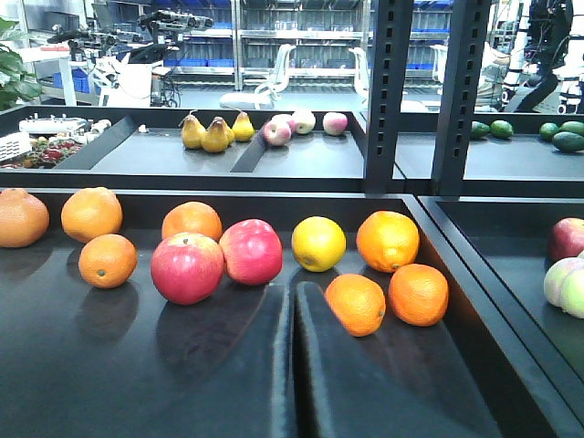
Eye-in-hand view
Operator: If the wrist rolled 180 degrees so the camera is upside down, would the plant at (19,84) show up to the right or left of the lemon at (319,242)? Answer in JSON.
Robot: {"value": "right"}
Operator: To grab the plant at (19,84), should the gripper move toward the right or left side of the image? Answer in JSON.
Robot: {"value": "left"}
